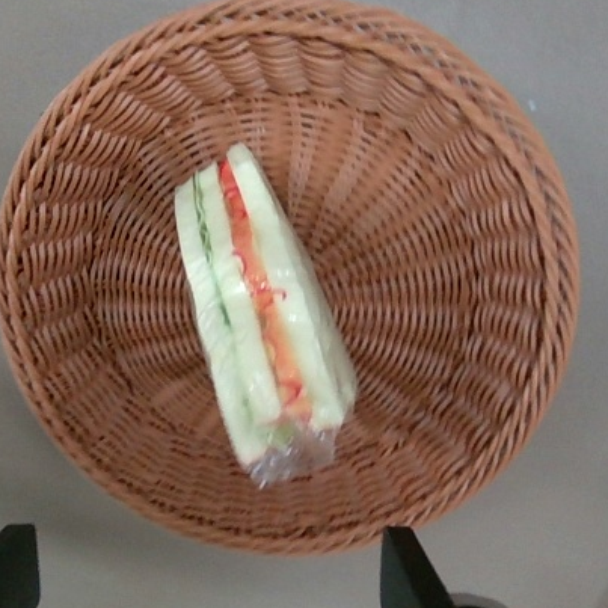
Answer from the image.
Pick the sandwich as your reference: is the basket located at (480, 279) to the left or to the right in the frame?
right
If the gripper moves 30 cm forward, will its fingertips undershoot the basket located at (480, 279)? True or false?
False
